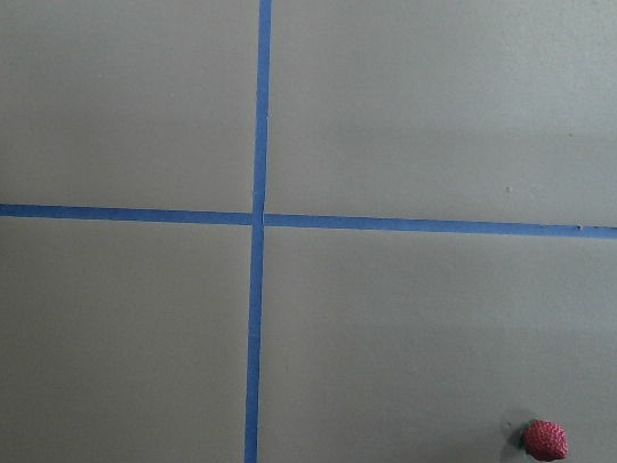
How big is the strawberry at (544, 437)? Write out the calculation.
Real span ≈ 3.0 cm
Edges: (544, 421), (544, 461)
Span in pixels = 461 - 421 = 40 px
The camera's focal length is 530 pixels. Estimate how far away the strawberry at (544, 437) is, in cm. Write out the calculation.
Distance = focal length × real span / span in pixels = 530 × 3.0 / 40 = 39.8 cm
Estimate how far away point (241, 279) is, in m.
0.43
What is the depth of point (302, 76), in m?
0.44
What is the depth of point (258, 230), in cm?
43.1
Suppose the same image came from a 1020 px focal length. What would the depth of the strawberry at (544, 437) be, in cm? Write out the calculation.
Distance = focal length × real span / span in pixels = 1020 × 3.0 / 40 = 76.5 cm
